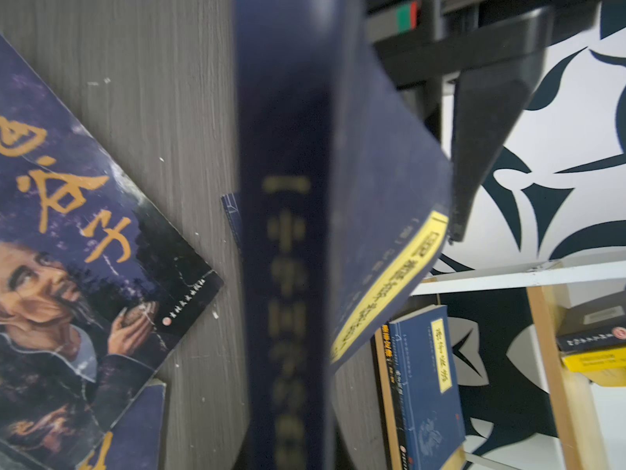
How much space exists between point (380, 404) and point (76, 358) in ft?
1.20

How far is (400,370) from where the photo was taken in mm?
327

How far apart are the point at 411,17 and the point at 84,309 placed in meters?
0.22

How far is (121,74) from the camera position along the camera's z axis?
22.2 cm

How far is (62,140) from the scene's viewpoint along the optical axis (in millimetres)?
171

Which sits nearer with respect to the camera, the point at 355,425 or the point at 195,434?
the point at 195,434

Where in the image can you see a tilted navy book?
(378,175)

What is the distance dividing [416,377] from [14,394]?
36.9 cm

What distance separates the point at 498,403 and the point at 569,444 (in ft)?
1.07

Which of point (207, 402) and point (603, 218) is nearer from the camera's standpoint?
point (207, 402)

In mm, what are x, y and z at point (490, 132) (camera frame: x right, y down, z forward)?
(57, -31, 87)

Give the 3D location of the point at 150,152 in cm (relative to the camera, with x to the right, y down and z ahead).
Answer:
(-14.3, -6.7, 22.7)

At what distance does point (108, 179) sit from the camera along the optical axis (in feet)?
0.61

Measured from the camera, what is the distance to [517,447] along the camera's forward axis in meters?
0.47

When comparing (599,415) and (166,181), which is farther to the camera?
(599,415)

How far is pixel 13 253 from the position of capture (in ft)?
0.49

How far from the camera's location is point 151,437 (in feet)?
0.58

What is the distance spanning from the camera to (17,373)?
137 millimetres
